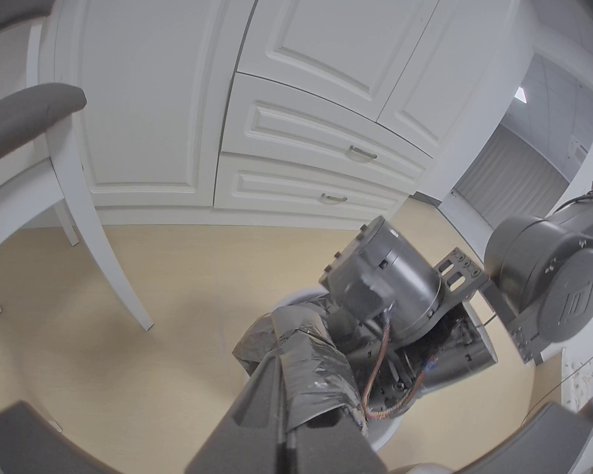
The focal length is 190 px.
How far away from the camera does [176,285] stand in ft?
1.400

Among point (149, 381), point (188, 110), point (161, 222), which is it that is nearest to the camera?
point (149, 381)

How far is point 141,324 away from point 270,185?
0.482 meters

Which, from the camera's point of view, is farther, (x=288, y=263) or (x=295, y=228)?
(x=295, y=228)

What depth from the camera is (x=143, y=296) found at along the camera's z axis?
1.213 ft

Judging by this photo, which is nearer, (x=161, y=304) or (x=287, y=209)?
(x=161, y=304)

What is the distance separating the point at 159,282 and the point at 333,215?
0.630 m

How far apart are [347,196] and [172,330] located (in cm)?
67.6

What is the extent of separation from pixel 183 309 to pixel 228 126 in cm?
43.9

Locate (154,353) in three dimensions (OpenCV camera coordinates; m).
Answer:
(-0.297, 0.239, 0.299)

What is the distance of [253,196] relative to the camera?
1.879 ft

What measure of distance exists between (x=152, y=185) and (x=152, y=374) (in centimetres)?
45.2

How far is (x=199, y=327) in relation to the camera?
14.95 inches

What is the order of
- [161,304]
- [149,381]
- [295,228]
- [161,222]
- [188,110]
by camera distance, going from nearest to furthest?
[149,381]
[188,110]
[161,304]
[161,222]
[295,228]

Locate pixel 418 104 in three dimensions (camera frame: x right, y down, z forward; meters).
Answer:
(0.384, -0.418, 0.485)

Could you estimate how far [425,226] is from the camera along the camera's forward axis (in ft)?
4.534

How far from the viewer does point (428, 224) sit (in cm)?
145.0

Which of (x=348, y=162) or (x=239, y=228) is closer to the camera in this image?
(x=348, y=162)

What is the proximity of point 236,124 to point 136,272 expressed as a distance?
0.444m

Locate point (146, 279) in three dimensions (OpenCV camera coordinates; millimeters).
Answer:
(-380, 103, 400)

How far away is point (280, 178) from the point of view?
558 millimetres

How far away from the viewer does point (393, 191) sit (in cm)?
75.0

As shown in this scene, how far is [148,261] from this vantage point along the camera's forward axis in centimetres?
43.6
